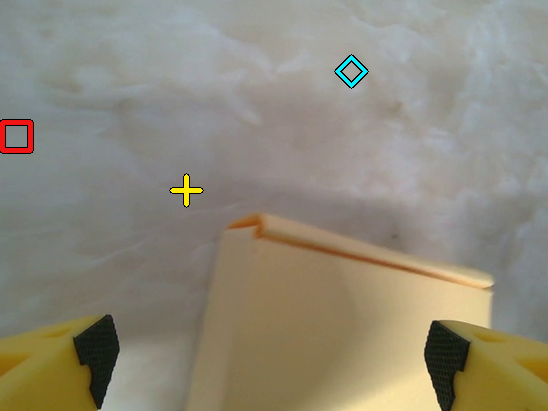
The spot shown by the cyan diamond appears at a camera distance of 18 centimetres.
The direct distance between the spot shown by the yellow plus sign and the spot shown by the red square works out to 6 centimetres.
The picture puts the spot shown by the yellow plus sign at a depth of 14 centimetres.
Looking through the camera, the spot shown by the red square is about 12 centimetres away.
